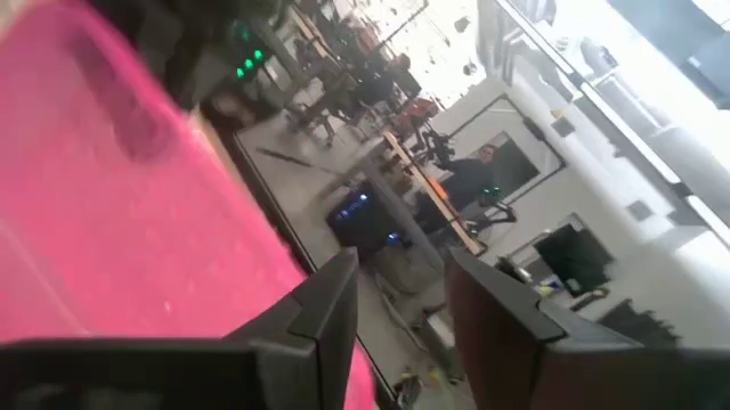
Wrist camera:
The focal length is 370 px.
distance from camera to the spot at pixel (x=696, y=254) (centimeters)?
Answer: It's roughly 318.0 cm from the lens.
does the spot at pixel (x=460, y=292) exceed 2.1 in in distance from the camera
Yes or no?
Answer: yes
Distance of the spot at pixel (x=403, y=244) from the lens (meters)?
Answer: The spot at pixel (x=403, y=244) sits about 3.398 m away.
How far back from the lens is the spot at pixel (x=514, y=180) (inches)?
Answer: 139.4 in or so.
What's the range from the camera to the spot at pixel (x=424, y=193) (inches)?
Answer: The spot at pixel (x=424, y=193) sits about 141.3 in away.
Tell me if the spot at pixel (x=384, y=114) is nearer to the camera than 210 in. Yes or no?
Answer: yes
